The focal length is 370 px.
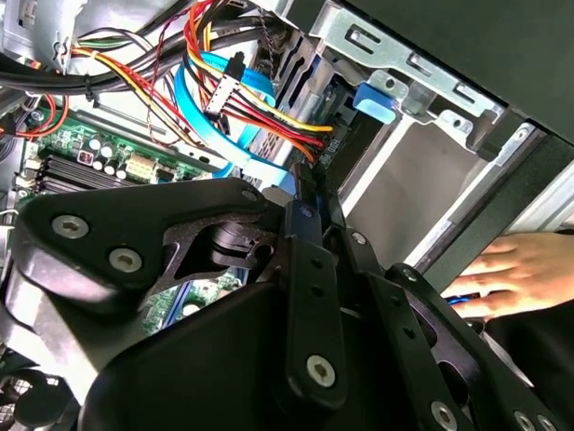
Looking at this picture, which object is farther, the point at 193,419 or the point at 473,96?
the point at 473,96

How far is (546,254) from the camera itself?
396 millimetres

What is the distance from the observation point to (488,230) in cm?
16.8

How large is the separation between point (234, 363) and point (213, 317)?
11 mm

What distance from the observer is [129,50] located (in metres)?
0.259

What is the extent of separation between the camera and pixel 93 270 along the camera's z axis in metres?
0.066

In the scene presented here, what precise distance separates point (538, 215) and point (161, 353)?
0.449m

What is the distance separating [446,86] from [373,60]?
3.0cm

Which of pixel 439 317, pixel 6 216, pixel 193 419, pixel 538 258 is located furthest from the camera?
pixel 538 258

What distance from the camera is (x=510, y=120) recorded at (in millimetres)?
144

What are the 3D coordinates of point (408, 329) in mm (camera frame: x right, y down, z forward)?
(29, 27, 86)

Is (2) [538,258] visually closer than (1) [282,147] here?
No

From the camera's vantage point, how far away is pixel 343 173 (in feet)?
0.549

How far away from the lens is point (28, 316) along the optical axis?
72 millimetres

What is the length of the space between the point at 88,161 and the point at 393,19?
10.06 inches

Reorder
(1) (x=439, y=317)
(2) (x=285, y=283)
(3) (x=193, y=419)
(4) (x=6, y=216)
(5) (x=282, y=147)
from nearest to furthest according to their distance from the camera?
(3) (x=193, y=419), (2) (x=285, y=283), (1) (x=439, y=317), (5) (x=282, y=147), (4) (x=6, y=216)

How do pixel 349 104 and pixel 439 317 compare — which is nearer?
pixel 439 317

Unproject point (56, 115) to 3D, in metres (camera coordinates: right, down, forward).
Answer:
(-0.167, -0.072, 0.263)

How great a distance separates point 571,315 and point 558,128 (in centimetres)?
60.4

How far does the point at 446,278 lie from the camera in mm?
183

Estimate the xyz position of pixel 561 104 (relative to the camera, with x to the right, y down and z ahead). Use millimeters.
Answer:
(103, -42, 138)

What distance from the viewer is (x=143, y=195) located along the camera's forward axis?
0.089 meters

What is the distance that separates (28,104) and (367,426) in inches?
11.27
